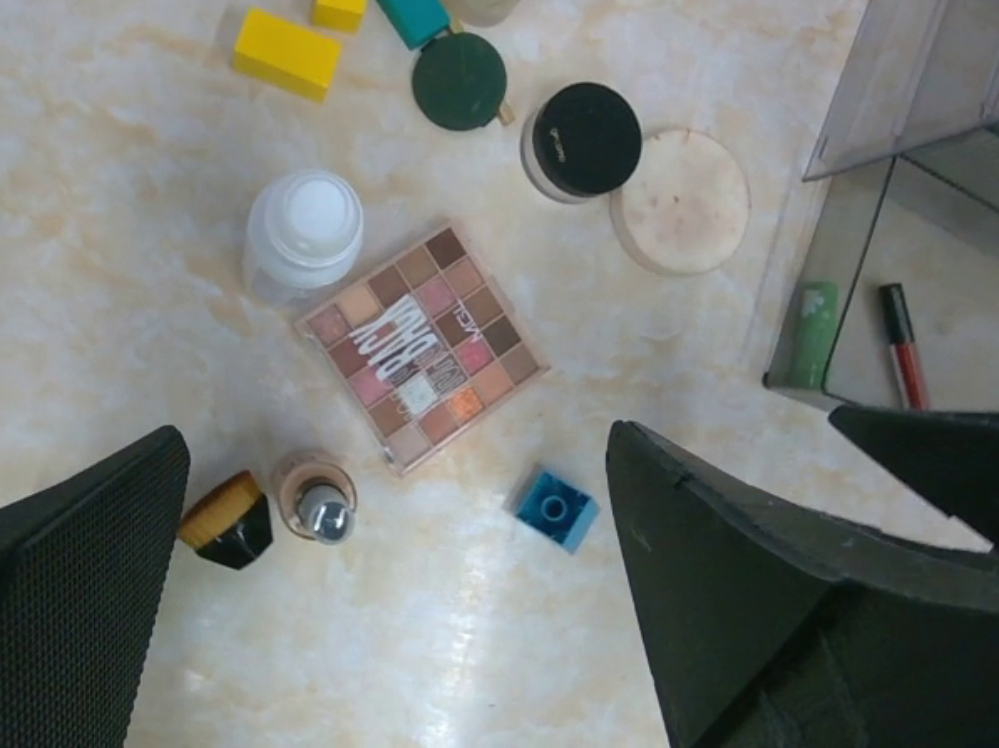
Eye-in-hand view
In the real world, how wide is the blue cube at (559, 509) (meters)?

The blue cube at (559, 509): about 0.038 m.

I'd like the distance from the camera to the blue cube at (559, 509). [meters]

0.401 m or so.

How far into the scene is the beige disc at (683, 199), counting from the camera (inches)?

Close to 16.8 in.

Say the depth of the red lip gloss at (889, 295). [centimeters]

The camera is 45.3 cm from the red lip gloss at (889, 295).

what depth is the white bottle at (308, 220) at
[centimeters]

23.3 cm from the camera.

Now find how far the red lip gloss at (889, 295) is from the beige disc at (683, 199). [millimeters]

Around 155 mm.

